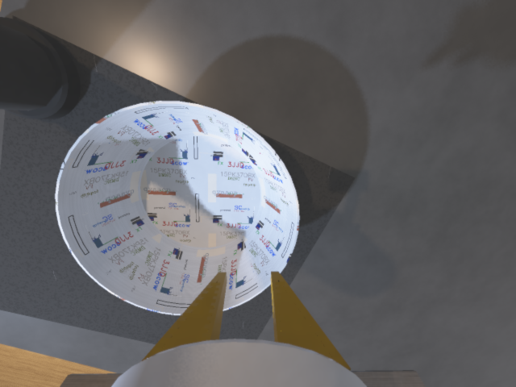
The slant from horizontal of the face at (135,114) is 77°.
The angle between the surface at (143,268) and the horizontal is 72°.
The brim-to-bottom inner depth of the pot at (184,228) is 8.7 cm.
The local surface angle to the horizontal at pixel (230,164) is 0°.
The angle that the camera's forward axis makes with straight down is 19°.
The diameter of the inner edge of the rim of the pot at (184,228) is 21.7 cm.
